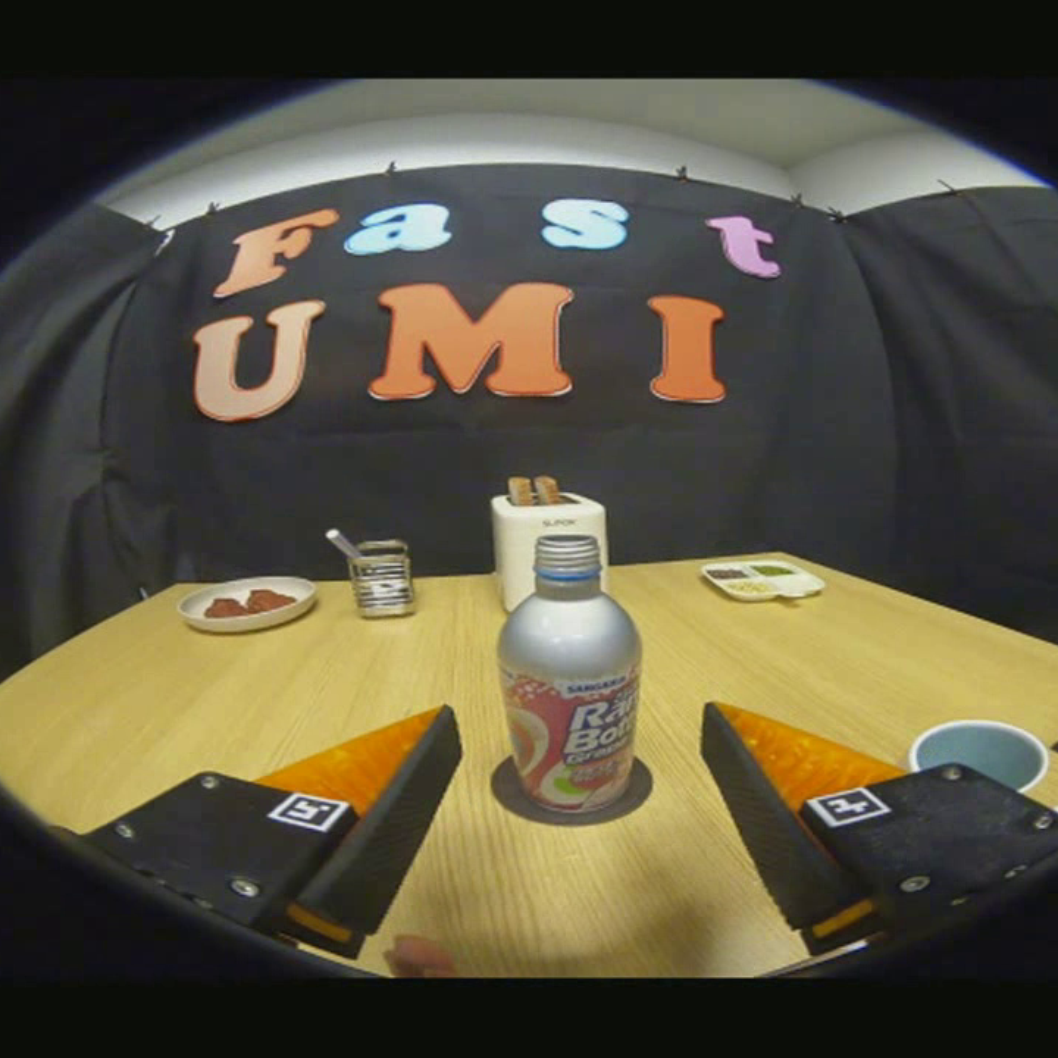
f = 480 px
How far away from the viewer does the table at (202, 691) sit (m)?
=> 0.322 m
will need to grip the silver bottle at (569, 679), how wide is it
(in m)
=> 0.058 m
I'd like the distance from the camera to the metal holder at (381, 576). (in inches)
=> 20.2 in
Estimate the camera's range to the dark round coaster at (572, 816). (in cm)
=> 21.4 cm
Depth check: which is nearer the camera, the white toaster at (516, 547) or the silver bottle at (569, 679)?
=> the silver bottle
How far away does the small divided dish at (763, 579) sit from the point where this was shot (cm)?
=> 60.0 cm
